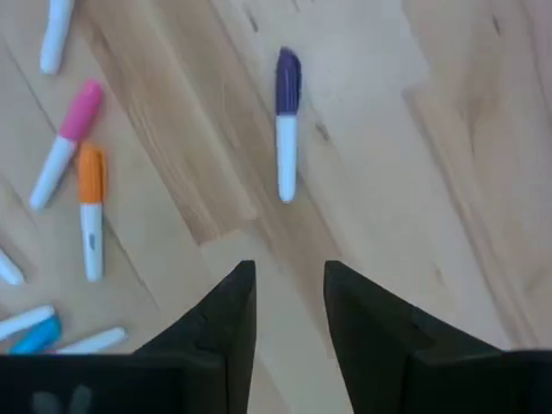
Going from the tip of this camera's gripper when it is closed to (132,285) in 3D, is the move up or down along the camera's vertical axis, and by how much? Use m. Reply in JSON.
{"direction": "down", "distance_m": 0.033}

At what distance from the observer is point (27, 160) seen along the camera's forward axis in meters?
0.23

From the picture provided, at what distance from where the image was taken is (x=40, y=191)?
221 millimetres

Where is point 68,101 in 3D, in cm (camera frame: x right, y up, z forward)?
(-12.8, 6.5, 22.2)

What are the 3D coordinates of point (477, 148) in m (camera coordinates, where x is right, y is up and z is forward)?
(0.124, 0.036, 0.237)

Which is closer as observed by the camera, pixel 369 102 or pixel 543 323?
pixel 369 102

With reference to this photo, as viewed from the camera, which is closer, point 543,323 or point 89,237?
point 89,237

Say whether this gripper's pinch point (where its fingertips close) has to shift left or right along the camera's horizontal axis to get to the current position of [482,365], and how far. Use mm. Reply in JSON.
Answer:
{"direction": "right", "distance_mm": 20}

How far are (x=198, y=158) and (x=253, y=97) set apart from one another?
0.05m

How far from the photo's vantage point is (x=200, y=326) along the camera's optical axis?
66mm

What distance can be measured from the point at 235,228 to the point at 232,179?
0.03 m

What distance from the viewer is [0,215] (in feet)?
0.75

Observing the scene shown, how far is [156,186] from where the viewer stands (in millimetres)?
232

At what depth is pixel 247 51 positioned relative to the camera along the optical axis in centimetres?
22.2

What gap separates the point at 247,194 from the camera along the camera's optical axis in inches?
9.26

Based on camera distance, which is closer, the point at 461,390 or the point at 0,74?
the point at 461,390

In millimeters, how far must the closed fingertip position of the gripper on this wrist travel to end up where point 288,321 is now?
151

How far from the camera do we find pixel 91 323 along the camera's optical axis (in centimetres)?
24.3

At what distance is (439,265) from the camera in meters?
0.25

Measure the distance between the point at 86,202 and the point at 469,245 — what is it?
243 mm

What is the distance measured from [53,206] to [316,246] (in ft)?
0.56

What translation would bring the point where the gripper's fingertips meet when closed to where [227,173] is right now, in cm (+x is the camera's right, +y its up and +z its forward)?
(-3.5, 4.0, 12.3)

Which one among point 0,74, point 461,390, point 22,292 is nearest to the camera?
point 461,390

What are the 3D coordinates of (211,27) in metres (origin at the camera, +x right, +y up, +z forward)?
(-0.039, 0.107, 0.219)

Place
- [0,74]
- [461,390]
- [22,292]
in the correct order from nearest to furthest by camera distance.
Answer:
[461,390] < [0,74] < [22,292]

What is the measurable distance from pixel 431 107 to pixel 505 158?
0.06 m

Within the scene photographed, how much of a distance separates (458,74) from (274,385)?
0.23 meters
